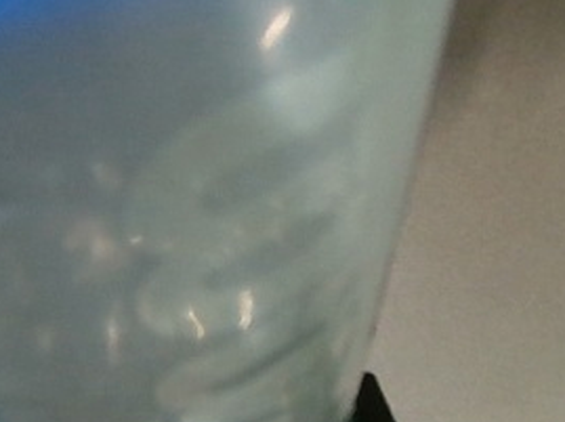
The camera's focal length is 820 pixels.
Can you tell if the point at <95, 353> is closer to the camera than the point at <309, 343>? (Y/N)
Y
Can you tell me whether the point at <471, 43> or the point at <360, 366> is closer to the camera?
the point at <471, 43>
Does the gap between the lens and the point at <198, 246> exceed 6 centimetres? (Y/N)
Y
